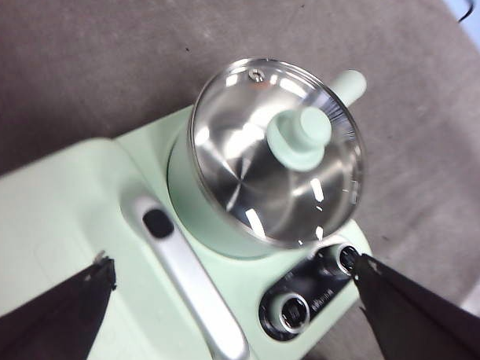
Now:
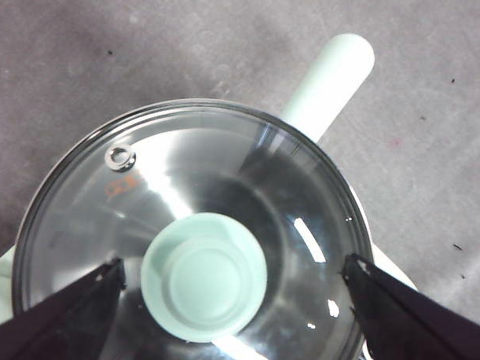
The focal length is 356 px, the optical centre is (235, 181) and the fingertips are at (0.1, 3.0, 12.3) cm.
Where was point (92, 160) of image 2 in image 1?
[240, 73]
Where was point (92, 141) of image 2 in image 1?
[239, 67]
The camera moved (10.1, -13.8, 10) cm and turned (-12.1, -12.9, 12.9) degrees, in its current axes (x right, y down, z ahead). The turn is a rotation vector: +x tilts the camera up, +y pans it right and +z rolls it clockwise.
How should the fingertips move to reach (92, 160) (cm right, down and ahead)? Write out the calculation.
In image 1: (240, 73)
Lens distortion: small
Corrected for the turn = (240, 73) rotated by (12.1, 12.9, -12.9) degrees = (289, -27)
Disparity in x = 289 − 92 = 197 px
Pixels from centre = 289 − 235 = 54 px
Depth = (focal length × move right − pixels from centre × move ahead) ÷ disparity = (356 × 10.1 − 54 × 10) ÷ 197 = (3595.6 − 540) ÷ 197 = 3055.6 ÷ 197 = 15.5 cm
Right of the camera = (x − centre x) × depth ÷ focal length = (92 − 235) × 15.5 ÷ 356 = -6.2 cm
Down from the camera = (y − centre y) × depth ÷ focal length = (160 − 181) × 15.5 ÷ 356 = -0.9 cm
From the fingertips = (right, down, depth) − fingertips = (-6.2, -0.9, 15.5) − (0.1, 3.0, 12.3) = (-6.3, -3.9, 3.2) cm
Between the fingers? no
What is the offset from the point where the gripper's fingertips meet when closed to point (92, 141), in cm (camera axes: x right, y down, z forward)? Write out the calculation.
In image 1: (239, 67)
Lens distortion: small
Corrected for the turn = (239, 67) rotated by (12.1, 12.9, -12.9) degrees = (286, -34)
Disparity in x = 286 − 92 = 194 px
Pixels from centre = 286 − 235 = 51 px
Depth = (focal length × move right − pixels from centre × move ahead) ÷ disparity = (356 × 10.1 − 51 × 10) ÷ 194 = (3595.6 − 510) ÷ 194 = 3085.6 ÷ 194 = 15.9 cm
Right of the camera = (x − centre x) × depth ÷ focal length = (92 − 235) × 15.9 ÷ 356 = -6.4 cm
Down from the camera = (y − centre y) × depth ÷ focal length = (141 − 181) × 15.9 ÷ 356 = -1.8 cm
From the fingertips = (right, down, depth) − fingertips = (-6.4, -1.8, 15.9) − (0.1, 3.0, 12.3) = (-6.5, -4.8, 3.6) cm
Between the fingers? no
